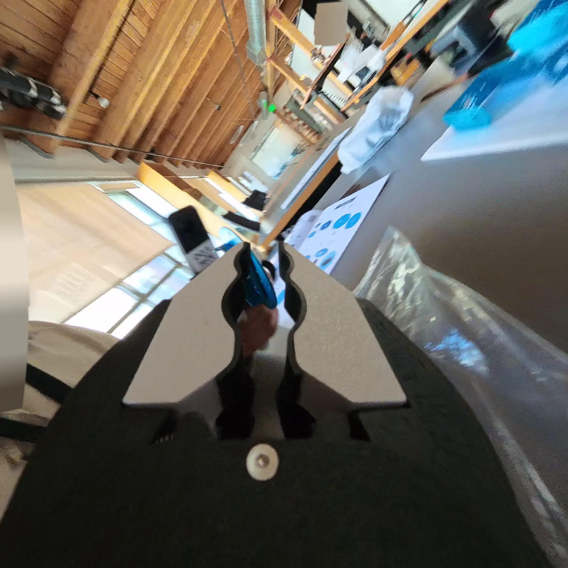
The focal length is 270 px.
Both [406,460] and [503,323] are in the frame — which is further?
[503,323]

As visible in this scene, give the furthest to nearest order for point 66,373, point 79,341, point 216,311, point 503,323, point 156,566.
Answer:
point 79,341 > point 66,373 > point 503,323 > point 216,311 > point 156,566

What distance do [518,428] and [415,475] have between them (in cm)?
11.4

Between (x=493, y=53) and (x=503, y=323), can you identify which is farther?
(x=493, y=53)

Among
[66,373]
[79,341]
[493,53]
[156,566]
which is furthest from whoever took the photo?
[493,53]

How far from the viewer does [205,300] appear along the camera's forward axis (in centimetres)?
9.3

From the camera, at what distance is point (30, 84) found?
222.4cm

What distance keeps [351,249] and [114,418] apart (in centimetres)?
36.4

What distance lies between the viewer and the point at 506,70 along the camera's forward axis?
286 millimetres

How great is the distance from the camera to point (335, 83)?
3757 mm

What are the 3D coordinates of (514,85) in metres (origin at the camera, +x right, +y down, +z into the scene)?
(0.236, -0.206, 0.289)

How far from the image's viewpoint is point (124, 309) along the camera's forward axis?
8.779 feet

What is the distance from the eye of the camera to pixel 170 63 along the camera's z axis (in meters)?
4.176

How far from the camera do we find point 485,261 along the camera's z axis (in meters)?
0.195

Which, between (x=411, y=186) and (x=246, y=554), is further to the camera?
(x=411, y=186)

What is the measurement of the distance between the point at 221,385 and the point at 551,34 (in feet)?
1.448

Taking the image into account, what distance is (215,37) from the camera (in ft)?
15.240

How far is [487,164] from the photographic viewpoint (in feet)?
0.840

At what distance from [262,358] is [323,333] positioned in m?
0.338

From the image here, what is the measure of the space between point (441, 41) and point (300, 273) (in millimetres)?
588

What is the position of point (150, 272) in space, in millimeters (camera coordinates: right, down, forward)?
(-1753, -164, 3472)

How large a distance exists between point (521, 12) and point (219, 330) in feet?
2.077

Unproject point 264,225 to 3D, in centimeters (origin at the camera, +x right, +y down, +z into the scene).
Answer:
(-11.8, -34.6, 157.2)
